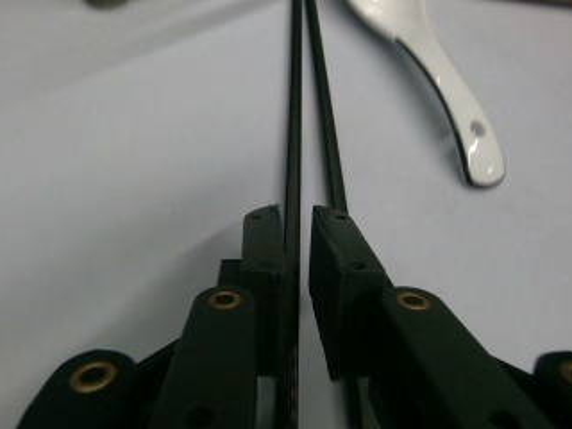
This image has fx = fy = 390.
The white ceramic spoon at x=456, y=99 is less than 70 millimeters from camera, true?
Nope
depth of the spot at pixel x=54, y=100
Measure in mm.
135
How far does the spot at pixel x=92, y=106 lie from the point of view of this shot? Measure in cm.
13.6
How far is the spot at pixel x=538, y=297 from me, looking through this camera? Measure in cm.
13.2
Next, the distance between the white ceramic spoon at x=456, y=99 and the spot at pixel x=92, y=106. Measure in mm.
134
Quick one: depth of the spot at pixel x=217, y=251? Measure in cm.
12.0
